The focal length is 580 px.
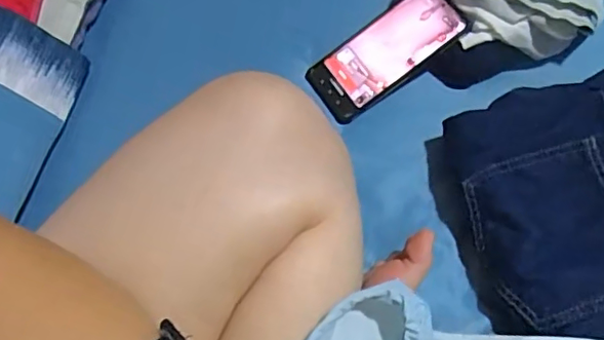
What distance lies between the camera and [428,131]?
1.905ft

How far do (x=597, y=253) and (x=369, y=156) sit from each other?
231 mm

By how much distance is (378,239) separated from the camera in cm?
53.9

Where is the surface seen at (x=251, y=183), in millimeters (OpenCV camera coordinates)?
(-29, 8, 355)

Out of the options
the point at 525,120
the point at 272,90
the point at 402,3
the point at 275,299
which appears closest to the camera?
the point at 275,299

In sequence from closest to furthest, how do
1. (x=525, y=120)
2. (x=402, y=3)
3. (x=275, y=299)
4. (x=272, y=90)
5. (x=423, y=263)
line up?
(x=275, y=299), (x=272, y=90), (x=423, y=263), (x=525, y=120), (x=402, y=3)

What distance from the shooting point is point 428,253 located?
461 mm

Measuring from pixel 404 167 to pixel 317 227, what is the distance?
23.6 centimetres

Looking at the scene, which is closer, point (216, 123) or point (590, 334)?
point (216, 123)

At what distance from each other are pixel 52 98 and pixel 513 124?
0.45 m

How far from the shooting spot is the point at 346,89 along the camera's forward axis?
23.92 inches

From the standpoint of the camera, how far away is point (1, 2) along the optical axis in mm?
602

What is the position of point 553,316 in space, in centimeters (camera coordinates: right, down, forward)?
(19.8, 11.6, 43.2)

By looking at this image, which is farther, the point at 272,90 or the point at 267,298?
the point at 272,90

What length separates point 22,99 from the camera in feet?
1.93

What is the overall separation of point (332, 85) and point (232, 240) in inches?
12.10

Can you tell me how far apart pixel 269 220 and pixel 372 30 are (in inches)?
13.37

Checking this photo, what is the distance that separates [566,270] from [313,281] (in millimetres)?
230

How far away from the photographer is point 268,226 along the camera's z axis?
34.8 cm

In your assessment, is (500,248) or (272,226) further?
(500,248)

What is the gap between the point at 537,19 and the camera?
0.56 metres

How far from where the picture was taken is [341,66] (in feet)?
2.02

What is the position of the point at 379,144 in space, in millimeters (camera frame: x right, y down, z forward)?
(80, -26, 578)
